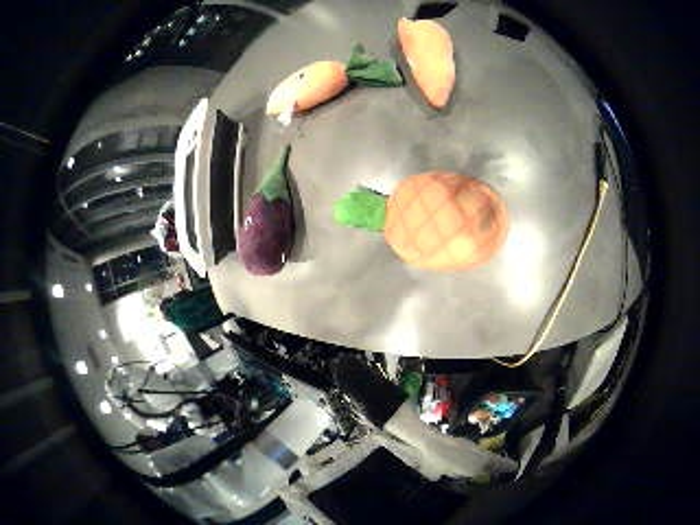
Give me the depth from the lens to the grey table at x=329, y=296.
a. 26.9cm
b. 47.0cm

a

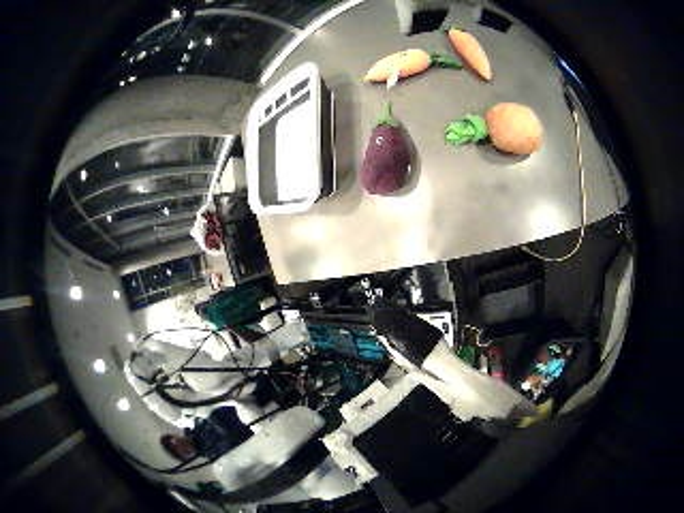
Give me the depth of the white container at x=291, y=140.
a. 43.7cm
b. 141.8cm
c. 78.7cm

a

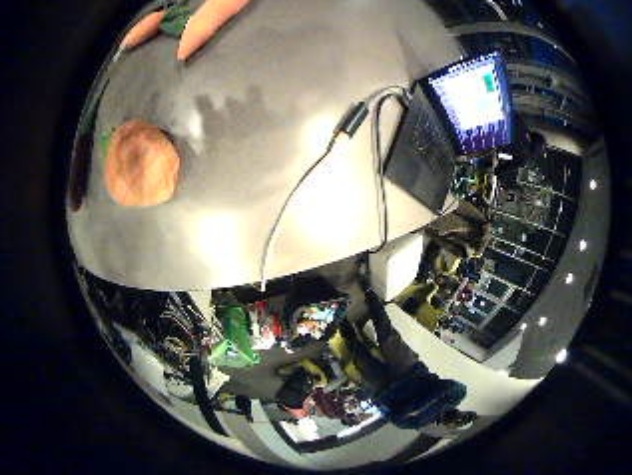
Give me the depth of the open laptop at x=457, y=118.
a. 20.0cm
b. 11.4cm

a

